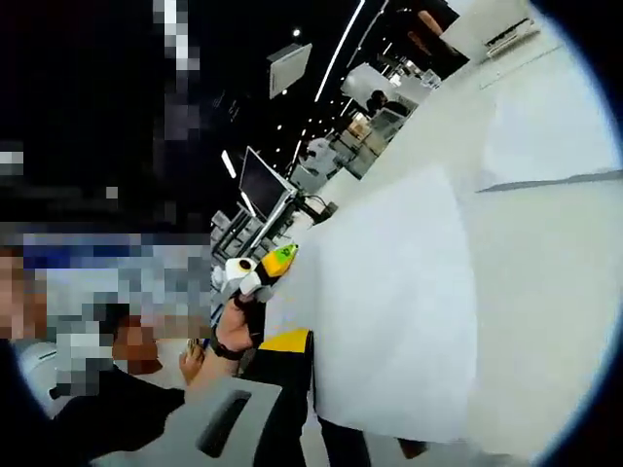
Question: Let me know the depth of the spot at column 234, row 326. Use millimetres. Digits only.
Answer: 286

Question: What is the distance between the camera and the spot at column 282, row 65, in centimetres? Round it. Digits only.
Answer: 220

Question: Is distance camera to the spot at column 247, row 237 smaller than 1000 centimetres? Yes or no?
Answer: Yes.

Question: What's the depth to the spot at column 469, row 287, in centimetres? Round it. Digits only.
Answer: 8

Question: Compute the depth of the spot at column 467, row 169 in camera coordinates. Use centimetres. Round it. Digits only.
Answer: 16

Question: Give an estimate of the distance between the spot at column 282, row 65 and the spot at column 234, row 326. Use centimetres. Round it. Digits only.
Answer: 328

